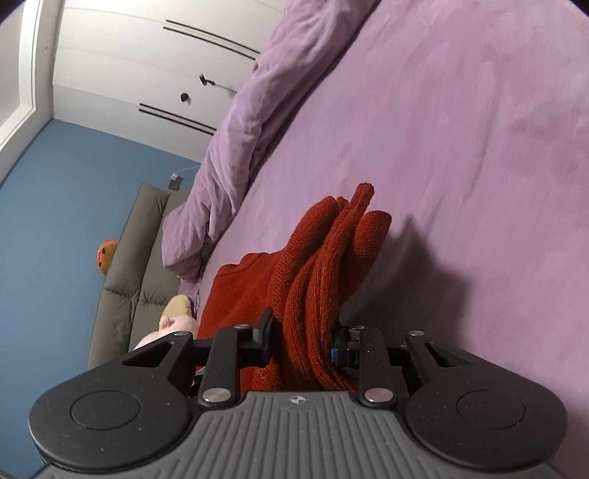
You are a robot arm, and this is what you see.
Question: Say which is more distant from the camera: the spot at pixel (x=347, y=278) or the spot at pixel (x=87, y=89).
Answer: It would be the spot at pixel (x=87, y=89).

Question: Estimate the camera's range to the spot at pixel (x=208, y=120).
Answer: The camera is 206 cm from the spot at pixel (x=208, y=120).

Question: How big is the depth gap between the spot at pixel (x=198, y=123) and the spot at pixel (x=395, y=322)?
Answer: Close to 185 cm.

